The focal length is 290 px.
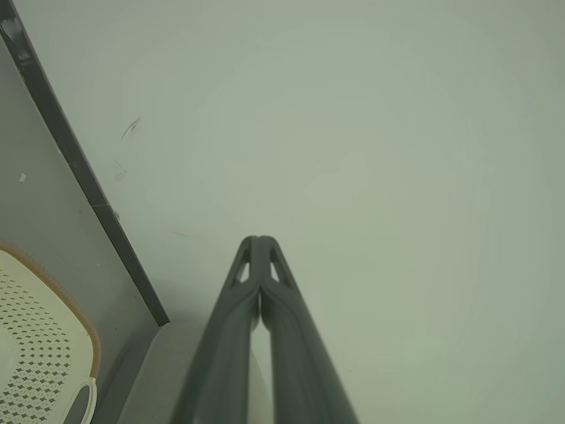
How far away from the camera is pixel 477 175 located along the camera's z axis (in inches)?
20.73

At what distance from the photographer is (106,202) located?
1.985 ft

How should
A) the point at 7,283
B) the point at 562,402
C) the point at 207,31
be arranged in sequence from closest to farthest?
the point at 7,283, the point at 207,31, the point at 562,402

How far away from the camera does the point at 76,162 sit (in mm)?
547

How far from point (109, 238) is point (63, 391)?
1.129ft

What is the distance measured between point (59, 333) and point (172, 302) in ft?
1.321

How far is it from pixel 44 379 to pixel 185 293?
1.266 ft

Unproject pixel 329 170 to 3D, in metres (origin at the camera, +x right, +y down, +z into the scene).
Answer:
(0.087, -0.079, 0.542)

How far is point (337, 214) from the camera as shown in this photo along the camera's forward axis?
1.961 ft

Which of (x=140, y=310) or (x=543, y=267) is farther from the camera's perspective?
(x=140, y=310)

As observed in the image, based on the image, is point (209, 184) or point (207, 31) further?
point (209, 184)

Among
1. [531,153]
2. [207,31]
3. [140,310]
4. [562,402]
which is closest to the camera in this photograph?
[207,31]

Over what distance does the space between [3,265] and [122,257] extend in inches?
15.50

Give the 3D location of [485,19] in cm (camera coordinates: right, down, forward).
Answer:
(28.7, -27.0, 39.1)

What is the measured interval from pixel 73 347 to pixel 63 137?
0.386m

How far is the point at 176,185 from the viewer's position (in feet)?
1.885

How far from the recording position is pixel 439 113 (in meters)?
0.473

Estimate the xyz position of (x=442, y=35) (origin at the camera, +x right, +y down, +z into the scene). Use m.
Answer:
(0.233, -0.256, 0.408)

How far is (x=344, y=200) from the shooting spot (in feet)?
1.894

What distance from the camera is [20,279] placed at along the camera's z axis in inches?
12.84

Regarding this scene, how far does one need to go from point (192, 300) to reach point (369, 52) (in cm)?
71.3

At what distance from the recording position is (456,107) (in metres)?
0.464

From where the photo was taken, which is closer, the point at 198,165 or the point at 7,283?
the point at 7,283
